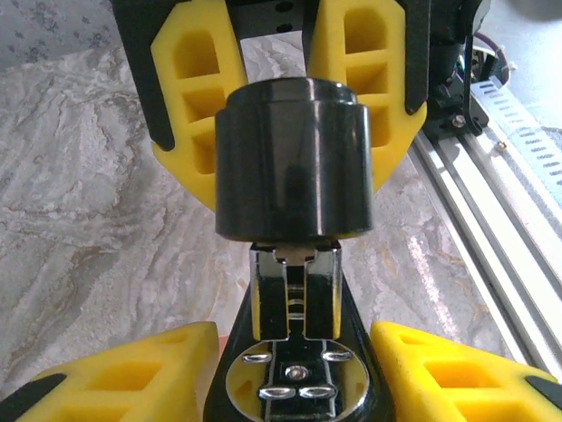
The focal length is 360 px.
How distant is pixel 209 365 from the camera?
0.088 m

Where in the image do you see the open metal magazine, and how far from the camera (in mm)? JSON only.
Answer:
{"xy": [295, 290], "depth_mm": 74}

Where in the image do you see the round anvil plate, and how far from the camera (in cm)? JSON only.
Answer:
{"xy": [297, 386], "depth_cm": 6.8}

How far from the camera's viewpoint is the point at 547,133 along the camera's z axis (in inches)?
14.77

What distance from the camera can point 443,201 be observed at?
34.8cm

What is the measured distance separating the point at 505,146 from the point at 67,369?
42.6 centimetres

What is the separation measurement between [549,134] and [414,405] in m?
0.427

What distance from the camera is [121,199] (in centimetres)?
40.1

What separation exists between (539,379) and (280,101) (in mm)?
67

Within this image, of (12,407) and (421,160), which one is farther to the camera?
(421,160)

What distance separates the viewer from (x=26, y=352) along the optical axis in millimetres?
319

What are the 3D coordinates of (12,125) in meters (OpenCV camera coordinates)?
(-0.376, -0.119, 0.499)

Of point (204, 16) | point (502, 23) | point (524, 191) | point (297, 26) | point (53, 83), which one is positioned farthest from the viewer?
point (53, 83)

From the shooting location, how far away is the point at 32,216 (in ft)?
1.327

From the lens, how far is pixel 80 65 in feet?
1.836

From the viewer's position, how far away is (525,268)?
0.993 ft

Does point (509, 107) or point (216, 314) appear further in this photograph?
point (509, 107)

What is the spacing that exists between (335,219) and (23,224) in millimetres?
450

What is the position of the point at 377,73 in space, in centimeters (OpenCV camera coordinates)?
(2.5, -3.6, 9.3)
